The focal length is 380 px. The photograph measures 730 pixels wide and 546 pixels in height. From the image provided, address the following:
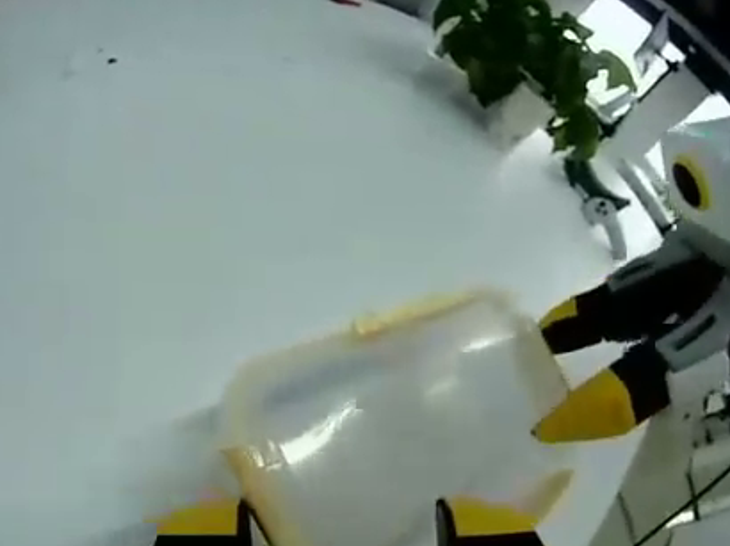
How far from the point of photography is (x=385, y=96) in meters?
0.470

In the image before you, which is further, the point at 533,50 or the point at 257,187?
the point at 533,50

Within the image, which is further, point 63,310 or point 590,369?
point 590,369

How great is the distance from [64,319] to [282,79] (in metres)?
0.337

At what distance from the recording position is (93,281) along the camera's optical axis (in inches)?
6.65

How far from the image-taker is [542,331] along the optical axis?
218 millimetres

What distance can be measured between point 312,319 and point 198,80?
0.271 m

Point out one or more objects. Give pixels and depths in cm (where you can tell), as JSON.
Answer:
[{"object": "white table", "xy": [40, 235], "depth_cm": 16.4}, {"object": "potted plant", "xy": [520, 32], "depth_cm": 43.8}, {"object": "clear plastic food container", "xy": [387, 431]}]

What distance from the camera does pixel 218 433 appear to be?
161 millimetres

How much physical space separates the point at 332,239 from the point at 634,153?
18.216 ft

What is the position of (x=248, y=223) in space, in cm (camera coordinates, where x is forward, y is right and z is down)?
(24.3, -7.7, -3.5)

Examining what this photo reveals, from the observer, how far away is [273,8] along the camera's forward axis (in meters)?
0.535

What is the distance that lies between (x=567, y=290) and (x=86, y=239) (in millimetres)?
482

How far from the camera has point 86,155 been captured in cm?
20.9

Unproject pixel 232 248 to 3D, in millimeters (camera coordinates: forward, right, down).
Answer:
(226, -82, -17)

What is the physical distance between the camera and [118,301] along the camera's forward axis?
171 mm

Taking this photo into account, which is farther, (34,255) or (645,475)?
(645,475)

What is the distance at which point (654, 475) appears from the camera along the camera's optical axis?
1699 mm
